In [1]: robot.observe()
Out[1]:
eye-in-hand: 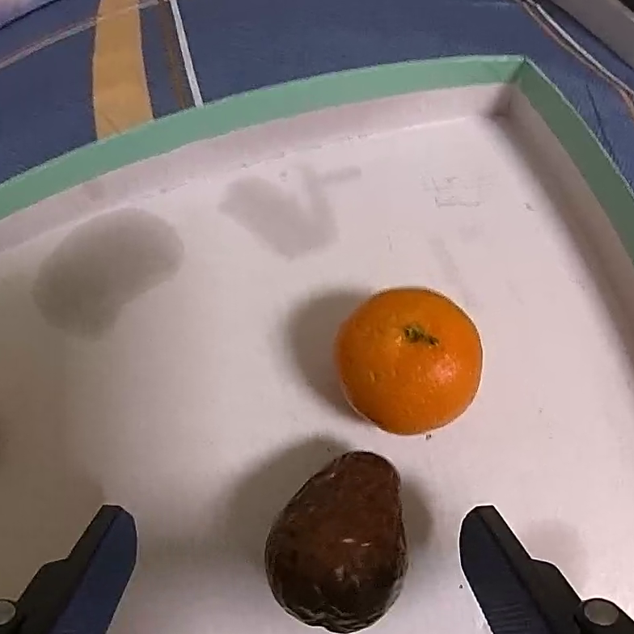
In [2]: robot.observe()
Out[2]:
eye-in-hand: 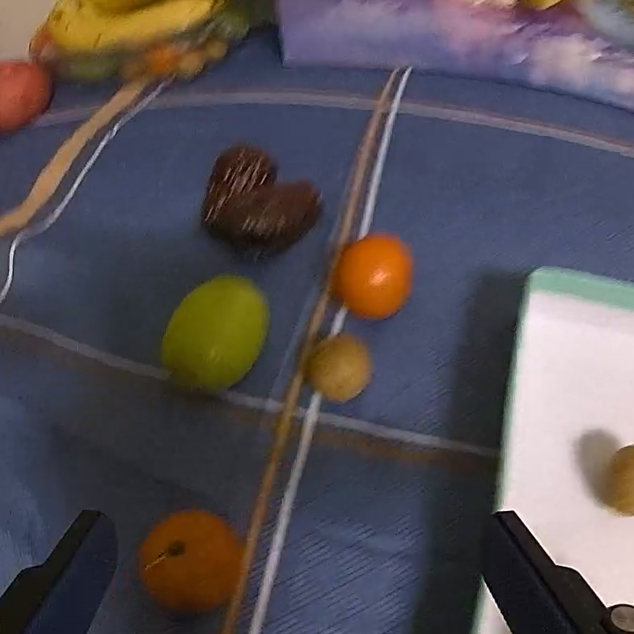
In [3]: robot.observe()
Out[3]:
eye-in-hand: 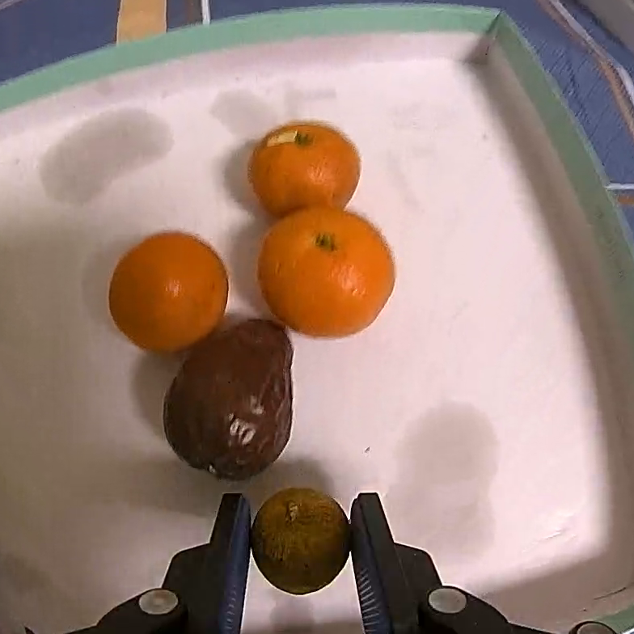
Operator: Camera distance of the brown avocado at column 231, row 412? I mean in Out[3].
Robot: 120 millimeters
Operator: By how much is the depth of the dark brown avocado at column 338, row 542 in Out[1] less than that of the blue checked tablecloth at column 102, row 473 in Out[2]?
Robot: 90 millimeters
